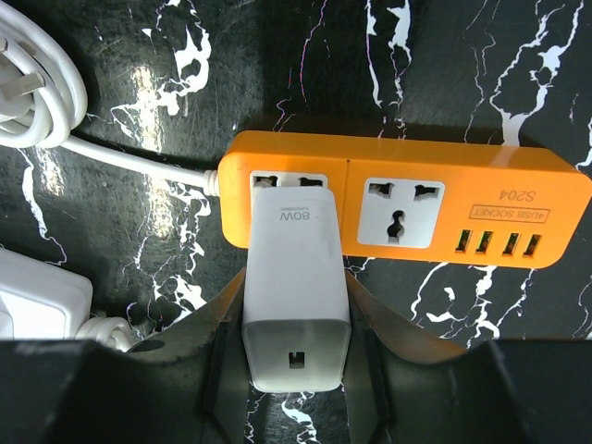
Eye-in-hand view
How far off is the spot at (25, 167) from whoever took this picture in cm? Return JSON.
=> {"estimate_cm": 19.7}
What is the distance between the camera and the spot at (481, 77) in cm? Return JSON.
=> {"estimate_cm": 15.7}
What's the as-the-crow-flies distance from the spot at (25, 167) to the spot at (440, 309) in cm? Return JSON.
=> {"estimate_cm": 25.7}
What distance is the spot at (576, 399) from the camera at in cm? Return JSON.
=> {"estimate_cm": 3.7}
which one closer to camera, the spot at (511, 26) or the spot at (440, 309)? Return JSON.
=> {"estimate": "spot at (511, 26)"}
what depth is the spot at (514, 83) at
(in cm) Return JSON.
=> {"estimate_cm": 15.7}
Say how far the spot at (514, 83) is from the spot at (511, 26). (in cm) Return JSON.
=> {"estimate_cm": 2.3}
